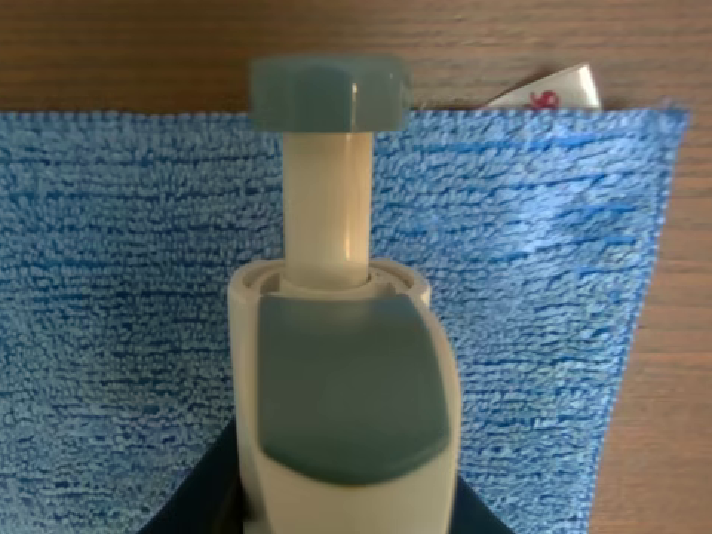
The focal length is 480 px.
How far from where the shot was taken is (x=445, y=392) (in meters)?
0.063

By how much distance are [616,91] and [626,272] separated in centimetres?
3.8

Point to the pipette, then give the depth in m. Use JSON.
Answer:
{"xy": [341, 401], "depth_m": 0.060}

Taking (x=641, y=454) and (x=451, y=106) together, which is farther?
(x=641, y=454)

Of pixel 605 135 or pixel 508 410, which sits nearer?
pixel 605 135

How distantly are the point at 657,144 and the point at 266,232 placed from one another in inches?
3.09

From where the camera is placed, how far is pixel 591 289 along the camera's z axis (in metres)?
0.110

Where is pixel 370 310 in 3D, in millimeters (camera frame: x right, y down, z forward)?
(2, 6, 69)

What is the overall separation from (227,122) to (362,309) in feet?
0.174

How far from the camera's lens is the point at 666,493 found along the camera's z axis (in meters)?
0.133

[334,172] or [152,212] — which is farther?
[152,212]

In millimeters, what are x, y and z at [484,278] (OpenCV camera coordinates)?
(27, 2, 107)

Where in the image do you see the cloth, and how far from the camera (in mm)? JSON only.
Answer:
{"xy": [21, 297], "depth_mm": 101}

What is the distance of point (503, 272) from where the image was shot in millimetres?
107

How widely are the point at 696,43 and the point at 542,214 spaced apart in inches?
1.88

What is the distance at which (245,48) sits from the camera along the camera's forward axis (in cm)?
9.6

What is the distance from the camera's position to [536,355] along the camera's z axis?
11.5 centimetres

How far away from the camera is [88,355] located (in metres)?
0.106

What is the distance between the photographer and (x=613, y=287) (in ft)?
0.362
